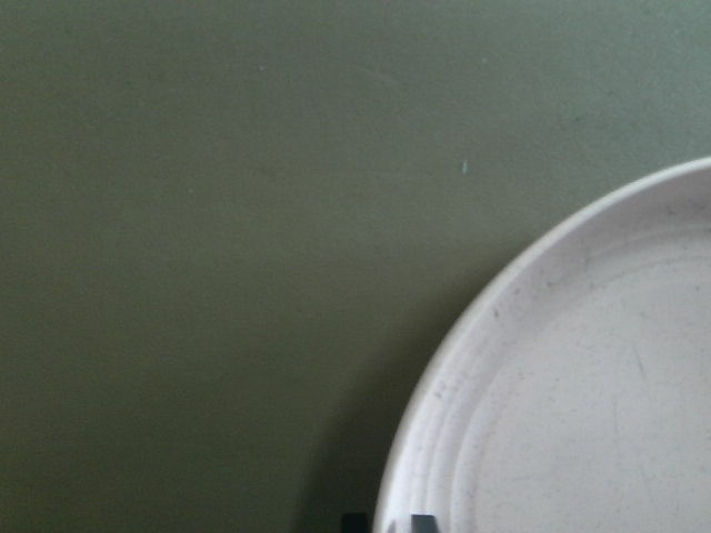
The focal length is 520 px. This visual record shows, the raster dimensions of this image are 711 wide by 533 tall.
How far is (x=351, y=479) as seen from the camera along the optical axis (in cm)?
16.5

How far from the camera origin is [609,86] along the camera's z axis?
6.39 inches

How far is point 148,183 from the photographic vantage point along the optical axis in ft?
0.480

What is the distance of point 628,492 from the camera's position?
16.2 cm

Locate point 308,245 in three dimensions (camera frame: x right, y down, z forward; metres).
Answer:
(-0.014, -0.007, 0.155)

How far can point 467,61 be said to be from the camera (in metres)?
0.155

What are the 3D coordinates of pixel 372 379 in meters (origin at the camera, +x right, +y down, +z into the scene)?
(0.005, 0.035, 0.163)

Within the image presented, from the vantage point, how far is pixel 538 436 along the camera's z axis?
0.523 ft

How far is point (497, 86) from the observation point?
0.515 feet

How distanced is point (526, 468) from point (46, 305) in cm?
15.0

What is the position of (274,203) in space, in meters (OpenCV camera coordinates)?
(-0.024, -0.019, 0.152)

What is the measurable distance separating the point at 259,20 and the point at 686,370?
166mm

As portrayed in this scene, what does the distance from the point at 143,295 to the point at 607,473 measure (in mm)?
151

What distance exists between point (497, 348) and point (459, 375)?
0.047 feet

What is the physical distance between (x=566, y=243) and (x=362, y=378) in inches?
2.91

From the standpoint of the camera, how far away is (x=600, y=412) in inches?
6.30

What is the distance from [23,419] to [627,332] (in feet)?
0.596

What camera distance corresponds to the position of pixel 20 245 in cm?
14.3
